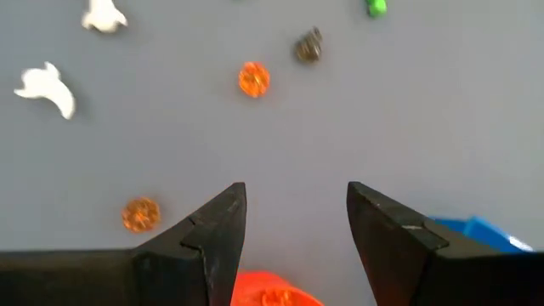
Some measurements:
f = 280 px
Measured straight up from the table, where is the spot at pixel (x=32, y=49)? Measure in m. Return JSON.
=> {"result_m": 0.000}
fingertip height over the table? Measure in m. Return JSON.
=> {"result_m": 0.106}
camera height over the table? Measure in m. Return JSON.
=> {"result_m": 0.207}
